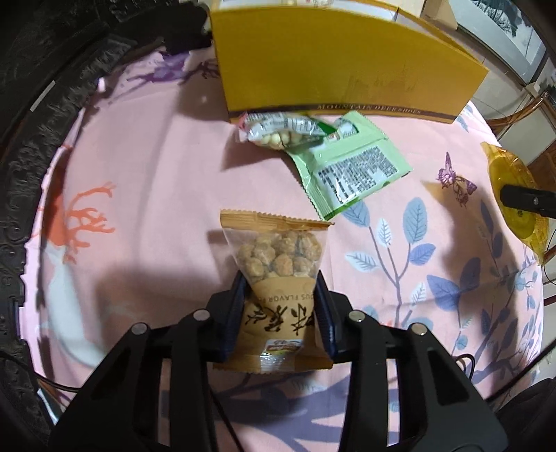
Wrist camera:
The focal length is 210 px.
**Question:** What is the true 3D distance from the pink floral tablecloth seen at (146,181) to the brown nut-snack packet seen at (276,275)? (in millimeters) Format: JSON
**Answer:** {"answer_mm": 157}

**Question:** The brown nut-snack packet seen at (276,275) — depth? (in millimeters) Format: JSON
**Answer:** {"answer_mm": 99}

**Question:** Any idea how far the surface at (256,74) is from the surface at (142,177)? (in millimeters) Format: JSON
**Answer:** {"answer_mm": 141}

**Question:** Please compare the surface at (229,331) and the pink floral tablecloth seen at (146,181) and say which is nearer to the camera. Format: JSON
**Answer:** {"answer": "surface at (229,331)"}

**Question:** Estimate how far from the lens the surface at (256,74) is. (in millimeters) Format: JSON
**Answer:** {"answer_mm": 148}

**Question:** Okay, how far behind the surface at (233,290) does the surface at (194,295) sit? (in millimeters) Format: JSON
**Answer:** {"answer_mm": 39}

